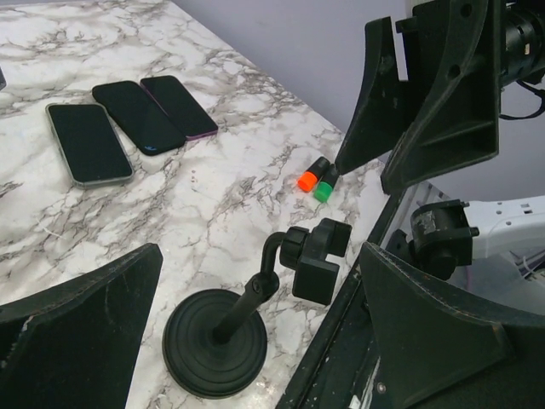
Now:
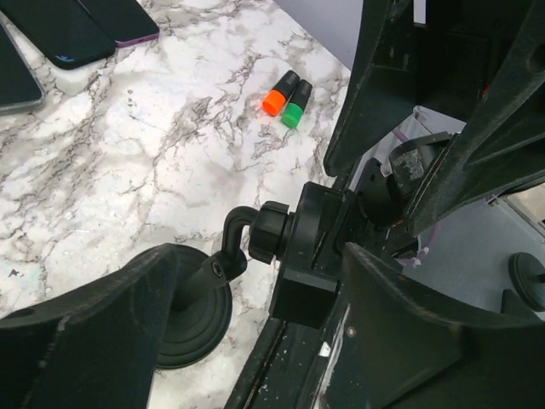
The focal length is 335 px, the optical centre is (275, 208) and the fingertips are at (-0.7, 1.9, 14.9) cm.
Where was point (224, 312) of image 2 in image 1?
[260, 349]
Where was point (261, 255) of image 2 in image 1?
[288, 261]
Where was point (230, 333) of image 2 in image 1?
[264, 373]
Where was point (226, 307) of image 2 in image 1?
[261, 344]
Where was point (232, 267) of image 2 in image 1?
[268, 284]
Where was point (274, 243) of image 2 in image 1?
[297, 250]
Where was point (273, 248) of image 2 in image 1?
[296, 254]
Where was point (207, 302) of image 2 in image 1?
[245, 336]
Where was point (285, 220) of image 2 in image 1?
[305, 235]
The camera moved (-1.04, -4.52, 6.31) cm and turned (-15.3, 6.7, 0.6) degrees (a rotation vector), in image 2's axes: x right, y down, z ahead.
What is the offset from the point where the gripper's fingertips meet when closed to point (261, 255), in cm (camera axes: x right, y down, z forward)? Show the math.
In image 1: (288, 261)
Lens distortion: small
With the camera's turn undone = (288, 261) rotated by (15.3, -6.7, -0.6) degrees = (249, 171)
Shift in y = 171 - 255 = -84 px
Pixels from centre = 171 - 208 = -37 px
Depth = (focal length · move down - pixels from centre · move ahead) / shift = (335 · (-4.52) - (-37) · 6.31) / (-84) = (-1514.2 - (-233.47)) / (-84) = -1280.73 / (-84) = 15.2 cm
Right of the camera = (x - centre x) · depth / focal length = (261 - 275) · 15.2 / 335 = -0.6 cm
Down from the camera = (y - centre y) · depth / focal length = (255 - 208) · 15.2 / 335 = 2.1 cm
Offset = (right, down, depth) - fingertips = (-0.6, 2.1, 15.2) - (-0.7, 1.9, 14.9) = (0.1, 0.2, 0.3) cm
Would the fingertips close on that exact spot? yes
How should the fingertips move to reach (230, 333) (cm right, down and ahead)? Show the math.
In image 1: (264, 373)
Lens distortion: small
With the camera's turn undone = (264, 373) rotated by (15.3, -6.7, -0.6) degrees = (228, 274)
Shift in y = 274 - 333 = -59 px
Pixels from centre = 274 - 208 = 66 px
Depth = (focal length · move down - pixels from centre · move ahead) / shift = (335 · (-4.52) - 66 · 6.31) / (-59) = (-1514.2 - 416.46) / (-59) = -1930.66 / (-59) = 32.7 cm
Right of the camera = (x - centre x) · depth / focal length = (230 - 275) · 32.7 / 335 = -4.4 cm
Down from the camera = (y - centre y) · depth / focal length = (333 - 208) · 32.7 / 335 = 12.2 cm
Offset = (right, down, depth) - fingertips = (-4.4, 12.2, 32.7) - (-0.7, 1.9, 14.9) = (-3.7, 10.3, 17.8) cm
Would the fingertips close on that exact spot? no
